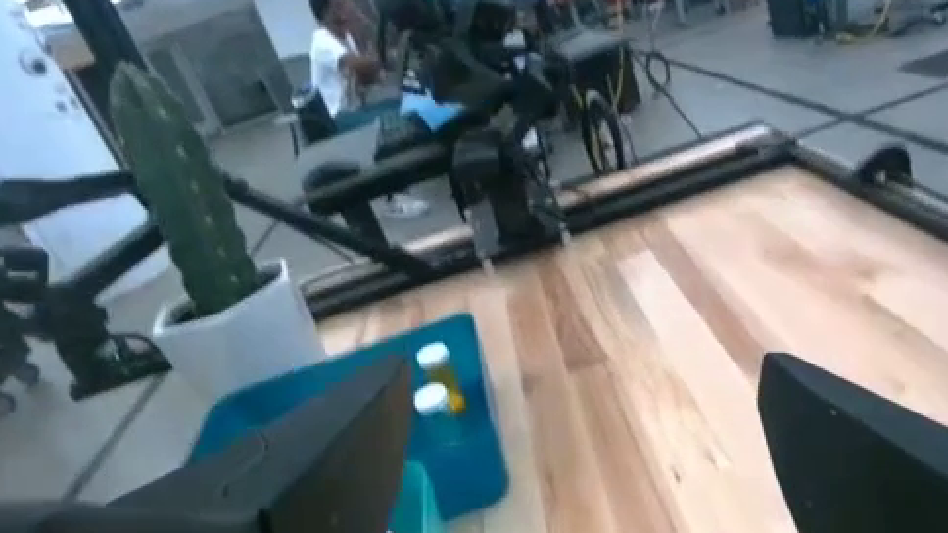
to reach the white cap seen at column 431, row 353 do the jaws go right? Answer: No.
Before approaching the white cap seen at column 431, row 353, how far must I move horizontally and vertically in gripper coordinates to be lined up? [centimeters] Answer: Left by 8.8cm, then down by 20.4cm.
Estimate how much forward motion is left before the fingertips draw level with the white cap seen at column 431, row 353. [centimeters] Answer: Roughly 39.0cm.
